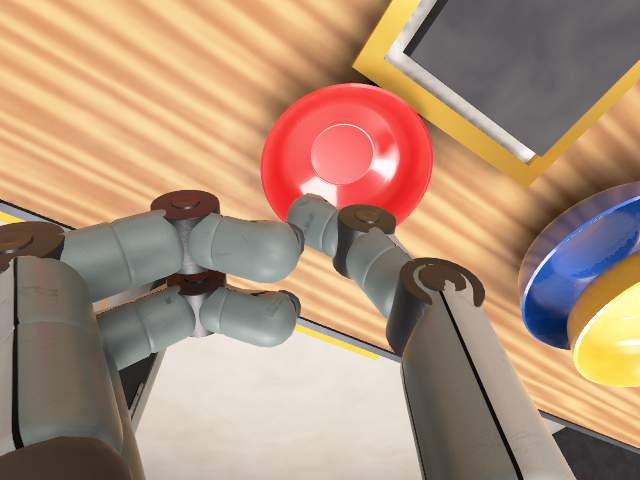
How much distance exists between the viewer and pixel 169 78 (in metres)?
0.266

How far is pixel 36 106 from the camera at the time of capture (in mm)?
274

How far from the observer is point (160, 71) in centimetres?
26.3

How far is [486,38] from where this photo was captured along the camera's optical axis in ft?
0.723

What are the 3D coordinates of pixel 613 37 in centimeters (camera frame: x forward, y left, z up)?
(22.3, -18.4, 12.7)

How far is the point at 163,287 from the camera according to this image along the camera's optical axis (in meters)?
0.097

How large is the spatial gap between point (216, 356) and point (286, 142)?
171.5 cm

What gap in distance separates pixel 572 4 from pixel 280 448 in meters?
2.675

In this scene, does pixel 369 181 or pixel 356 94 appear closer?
pixel 356 94

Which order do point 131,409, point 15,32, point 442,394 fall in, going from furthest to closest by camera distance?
point 131,409 > point 15,32 > point 442,394

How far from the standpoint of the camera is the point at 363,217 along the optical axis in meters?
0.109

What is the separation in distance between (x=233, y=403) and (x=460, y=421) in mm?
2237

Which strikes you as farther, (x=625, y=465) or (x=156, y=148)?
(x=625, y=465)

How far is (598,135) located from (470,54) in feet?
0.556

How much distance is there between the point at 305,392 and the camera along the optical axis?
2003 mm

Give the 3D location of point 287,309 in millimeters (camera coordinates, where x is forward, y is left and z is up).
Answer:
(95, 9, -19)

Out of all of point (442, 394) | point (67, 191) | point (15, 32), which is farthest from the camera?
point (67, 191)

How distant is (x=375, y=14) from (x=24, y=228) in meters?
0.255

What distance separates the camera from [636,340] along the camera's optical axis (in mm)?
349

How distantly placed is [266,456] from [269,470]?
0.216 meters

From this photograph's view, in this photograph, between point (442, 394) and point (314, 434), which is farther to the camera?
point (314, 434)

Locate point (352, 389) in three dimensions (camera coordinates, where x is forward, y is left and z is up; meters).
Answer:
(2.007, -0.184, -0.844)

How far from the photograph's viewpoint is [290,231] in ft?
0.279
